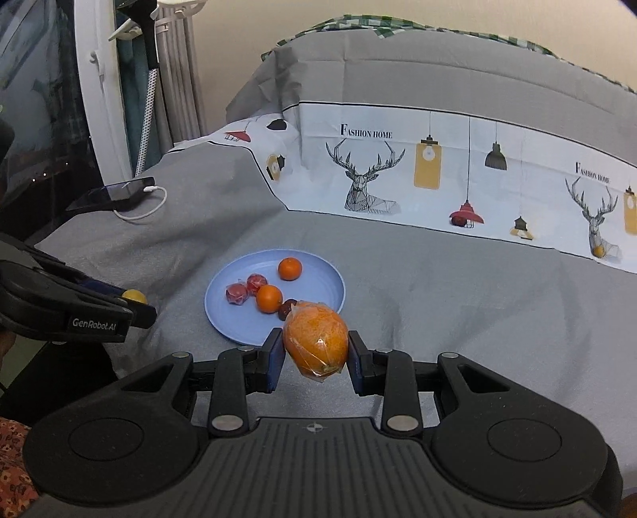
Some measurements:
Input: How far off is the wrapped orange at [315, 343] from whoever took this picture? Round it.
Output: Around 12 centimetres.
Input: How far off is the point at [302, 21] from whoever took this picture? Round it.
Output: Around 73 centimetres.
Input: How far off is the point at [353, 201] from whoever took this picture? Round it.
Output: Around 66 centimetres.
